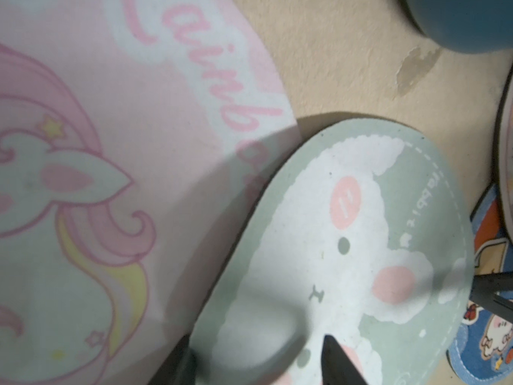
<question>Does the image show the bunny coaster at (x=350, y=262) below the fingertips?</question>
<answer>No.</answer>
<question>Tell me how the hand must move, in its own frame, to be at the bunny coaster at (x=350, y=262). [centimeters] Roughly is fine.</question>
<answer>The move is 4 centimetres right, 2 centimetres up and 3 centimetres forward.</answer>
